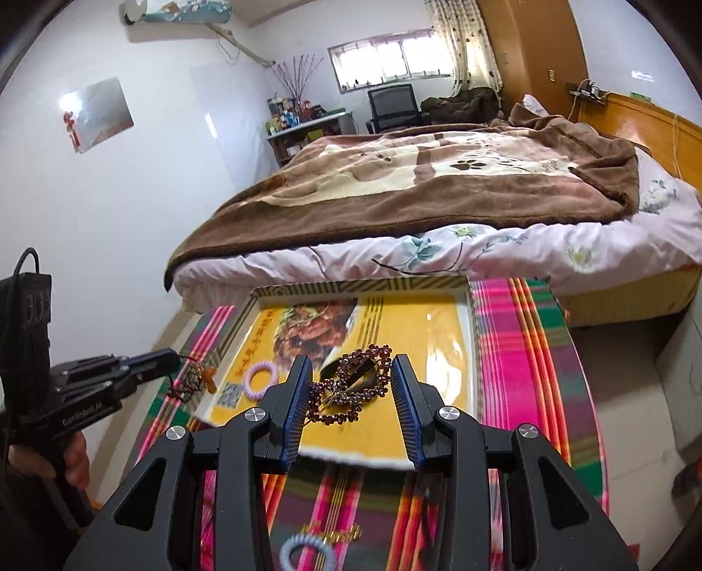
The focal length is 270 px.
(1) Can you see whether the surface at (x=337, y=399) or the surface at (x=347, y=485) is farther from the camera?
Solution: The surface at (x=347, y=485)
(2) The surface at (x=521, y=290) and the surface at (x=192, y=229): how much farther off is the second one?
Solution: 116.9 cm
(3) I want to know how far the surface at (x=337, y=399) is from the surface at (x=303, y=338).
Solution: 23.9 cm
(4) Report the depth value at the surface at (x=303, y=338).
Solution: 35.4 cm
